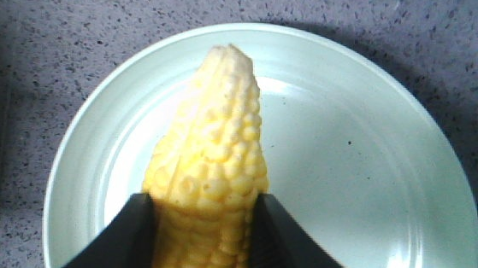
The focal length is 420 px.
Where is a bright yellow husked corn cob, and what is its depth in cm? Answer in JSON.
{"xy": [205, 179], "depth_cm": 11.0}
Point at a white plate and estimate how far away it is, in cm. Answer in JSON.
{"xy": [367, 171], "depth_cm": 19.3}
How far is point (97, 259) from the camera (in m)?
0.082
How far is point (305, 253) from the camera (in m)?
0.087
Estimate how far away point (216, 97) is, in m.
0.113
